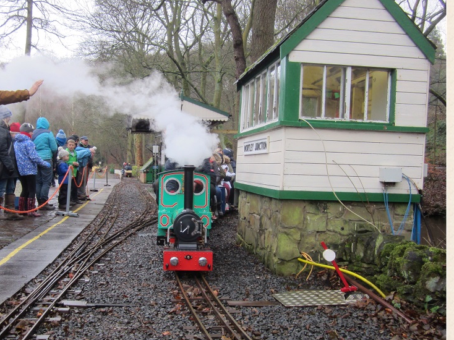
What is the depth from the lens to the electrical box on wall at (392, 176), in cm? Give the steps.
Edges: (378, 175), (402, 175)
Physical size parallel to the image plane ≈ 33.0 cm
Size in pixels = 402 - 378 = 24 px
Focal length ≈ 410 px
Distance from the camera = focal length · physical size / size in pixels = 410 · 33.0 / 24 = 563.8 cm
